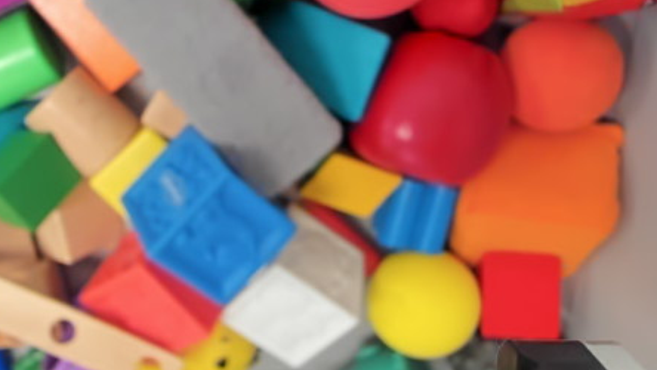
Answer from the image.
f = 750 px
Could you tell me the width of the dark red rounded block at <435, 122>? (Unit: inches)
2.6
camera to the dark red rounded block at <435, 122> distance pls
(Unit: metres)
0.347
